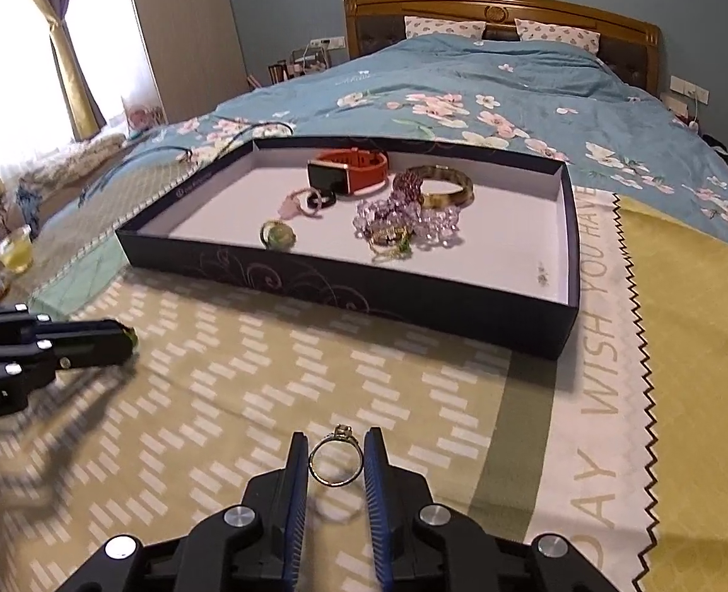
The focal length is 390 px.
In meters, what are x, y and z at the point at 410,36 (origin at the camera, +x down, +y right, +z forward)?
(-1.435, 0.282, 1.777)

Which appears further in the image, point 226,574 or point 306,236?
point 306,236

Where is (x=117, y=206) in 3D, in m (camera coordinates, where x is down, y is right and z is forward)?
(-0.115, -0.283, 0.378)

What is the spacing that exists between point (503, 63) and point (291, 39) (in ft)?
5.22

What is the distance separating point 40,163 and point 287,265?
245.3 cm

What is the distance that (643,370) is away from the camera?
0.499 feet

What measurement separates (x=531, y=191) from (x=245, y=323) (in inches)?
9.48

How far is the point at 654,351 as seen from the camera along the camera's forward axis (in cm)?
15.9

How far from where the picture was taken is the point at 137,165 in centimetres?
82.1

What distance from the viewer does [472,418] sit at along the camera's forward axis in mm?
145

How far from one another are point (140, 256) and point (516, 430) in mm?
264

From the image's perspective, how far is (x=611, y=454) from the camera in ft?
0.40

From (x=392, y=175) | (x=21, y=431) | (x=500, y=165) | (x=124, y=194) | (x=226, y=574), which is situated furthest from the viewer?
(x=124, y=194)

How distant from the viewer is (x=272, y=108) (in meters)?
1.09

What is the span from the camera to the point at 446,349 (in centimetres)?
17.4

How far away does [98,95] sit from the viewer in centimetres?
187.9

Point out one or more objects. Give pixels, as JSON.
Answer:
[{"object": "curtained window", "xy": [3, 50]}, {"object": "thin gold ring", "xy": [334, 462]}]

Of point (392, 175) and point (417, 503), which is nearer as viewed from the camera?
point (417, 503)
